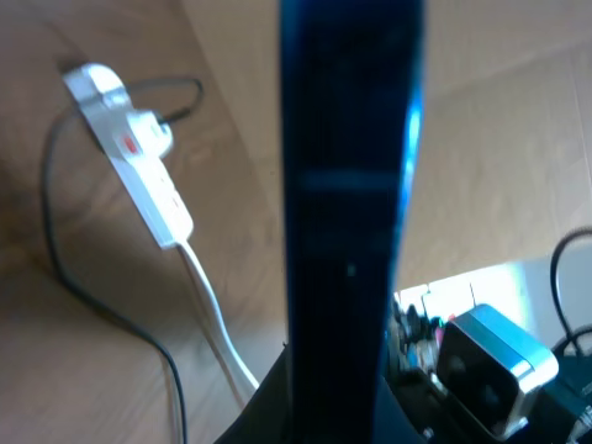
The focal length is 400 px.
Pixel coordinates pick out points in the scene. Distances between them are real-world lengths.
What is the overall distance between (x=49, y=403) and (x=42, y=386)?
0.046 feet

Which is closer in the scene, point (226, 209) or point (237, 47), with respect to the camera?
point (226, 209)

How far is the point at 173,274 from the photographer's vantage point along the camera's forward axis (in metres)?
0.495

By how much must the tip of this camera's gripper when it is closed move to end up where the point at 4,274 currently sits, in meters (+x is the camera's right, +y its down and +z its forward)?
(-0.215, 0.004, 0.208)

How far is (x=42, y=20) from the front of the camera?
1.385 feet

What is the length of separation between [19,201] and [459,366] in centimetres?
34.2

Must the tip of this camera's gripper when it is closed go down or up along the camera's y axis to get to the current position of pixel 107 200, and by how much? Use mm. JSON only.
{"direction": "up", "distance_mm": 56}

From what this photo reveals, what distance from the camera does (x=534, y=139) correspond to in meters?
0.760

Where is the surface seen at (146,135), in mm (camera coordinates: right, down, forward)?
(-154, -90, 427)

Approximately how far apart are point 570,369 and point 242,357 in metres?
0.458

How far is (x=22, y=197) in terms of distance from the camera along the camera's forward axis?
338 mm

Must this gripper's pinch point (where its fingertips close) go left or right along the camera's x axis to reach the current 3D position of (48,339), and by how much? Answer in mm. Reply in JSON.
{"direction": "left", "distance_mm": 194}

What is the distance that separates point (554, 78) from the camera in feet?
2.338

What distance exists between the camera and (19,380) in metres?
0.290

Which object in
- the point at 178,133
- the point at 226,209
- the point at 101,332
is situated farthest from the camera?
the point at 226,209

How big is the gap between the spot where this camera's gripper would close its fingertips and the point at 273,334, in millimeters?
649

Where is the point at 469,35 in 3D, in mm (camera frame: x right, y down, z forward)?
(323, -349, 716)

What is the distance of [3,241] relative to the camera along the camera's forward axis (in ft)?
1.019

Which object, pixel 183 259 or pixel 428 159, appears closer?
pixel 183 259

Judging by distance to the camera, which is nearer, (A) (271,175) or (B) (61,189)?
(B) (61,189)

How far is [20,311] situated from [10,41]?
0.797 feet

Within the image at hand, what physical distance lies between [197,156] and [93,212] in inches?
10.84

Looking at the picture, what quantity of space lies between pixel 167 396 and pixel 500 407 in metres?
0.352

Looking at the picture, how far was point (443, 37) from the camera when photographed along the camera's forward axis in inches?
28.64

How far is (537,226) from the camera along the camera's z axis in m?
0.825

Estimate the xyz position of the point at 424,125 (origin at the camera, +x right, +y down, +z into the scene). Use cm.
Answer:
(26.3, -19.7, 79.6)

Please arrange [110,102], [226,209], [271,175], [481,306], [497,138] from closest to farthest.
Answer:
[481,306] → [110,102] → [226,209] → [497,138] → [271,175]
